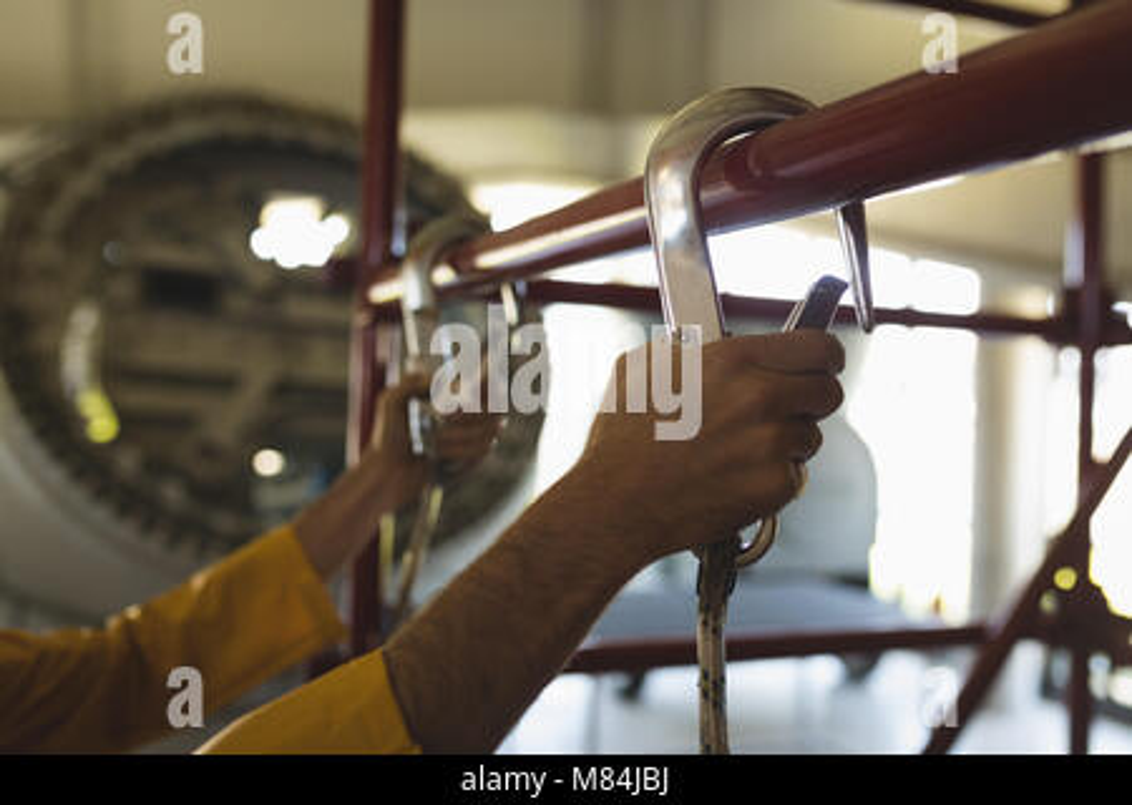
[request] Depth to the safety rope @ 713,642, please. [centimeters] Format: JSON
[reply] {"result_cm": 74.1}
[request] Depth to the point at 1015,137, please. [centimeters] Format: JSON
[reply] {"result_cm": 64.4}
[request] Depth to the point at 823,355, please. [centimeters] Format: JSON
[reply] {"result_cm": 71.9}
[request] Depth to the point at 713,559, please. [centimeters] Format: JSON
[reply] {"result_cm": 75.8}
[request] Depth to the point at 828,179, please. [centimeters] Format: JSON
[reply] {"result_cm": 71.6}
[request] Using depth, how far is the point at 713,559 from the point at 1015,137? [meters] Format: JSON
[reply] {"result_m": 0.264}
